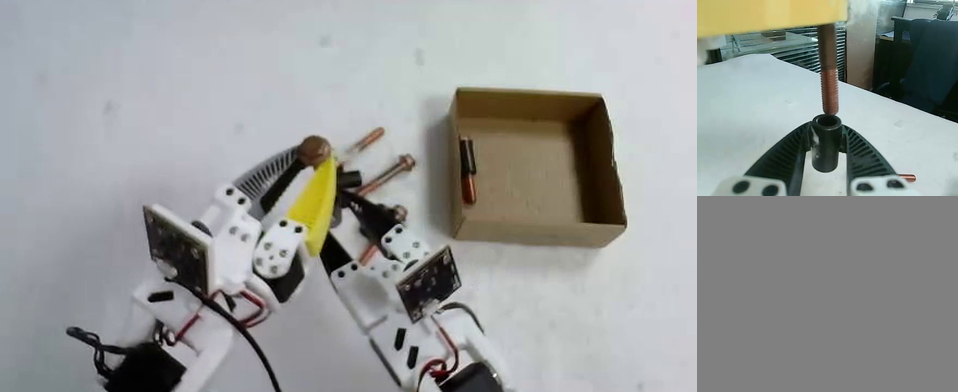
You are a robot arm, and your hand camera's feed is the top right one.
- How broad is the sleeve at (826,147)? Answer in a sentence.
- It measures about 1 in.
